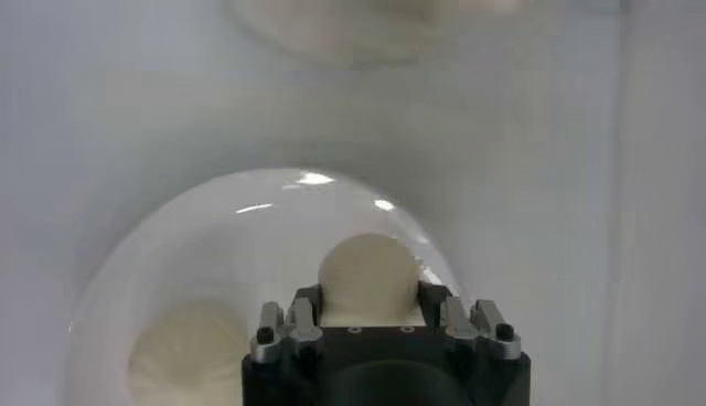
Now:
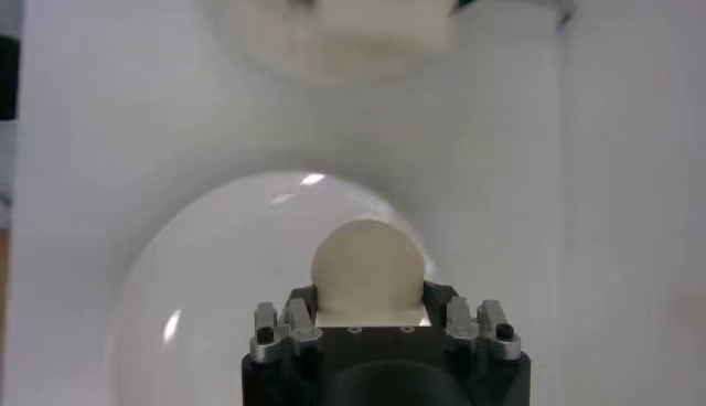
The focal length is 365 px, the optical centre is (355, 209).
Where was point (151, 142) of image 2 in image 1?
[127, 125]
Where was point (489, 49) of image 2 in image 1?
[537, 30]
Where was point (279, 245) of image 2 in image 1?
[276, 255]
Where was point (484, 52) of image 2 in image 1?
[531, 34]
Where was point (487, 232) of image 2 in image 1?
[519, 247]
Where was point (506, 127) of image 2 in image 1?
[551, 125]
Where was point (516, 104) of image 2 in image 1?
[564, 98]
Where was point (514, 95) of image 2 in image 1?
[562, 87]
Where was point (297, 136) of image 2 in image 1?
[303, 124]
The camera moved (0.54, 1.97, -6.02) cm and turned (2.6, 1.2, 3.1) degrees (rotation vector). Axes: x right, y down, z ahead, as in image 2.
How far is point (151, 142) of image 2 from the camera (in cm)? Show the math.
Match in image 1: (127, 125)
Lens distortion: small
Corrected for the turn = (127, 125) rotated by (-2.6, -1.2, -3.1) degrees = (114, 154)
Shift in x = 114 - 151 = -37 px
Pixels from centre = 114 - 355 = -241 px
Depth = (focal length · move right - pixels from centre · move ahead) / shift = (365 · 0.54 - (-241) · (-6.02)) / (-37) = (197.1 - 1450.82) / (-37) = -1253.72 / (-37) = 33.9 cm
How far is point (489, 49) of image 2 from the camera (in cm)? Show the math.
Match in image 1: (537, 30)
Lens distortion: small
Corrected for the turn = (537, 30) rotated by (-2.6, -1.2, -3.1) degrees = (515, 43)
Shift in x = 515 - 489 = 26 px
Pixels from centre = 515 - 355 = 160 px
Depth = (focal length · move right - pixels from centre · move ahead) / shift = (365 · 0.54 - 160 · (-6.02)) / 26 = (197.1 - (-963.2)) / 26 = 1160.3 / 26 = 44.6 cm
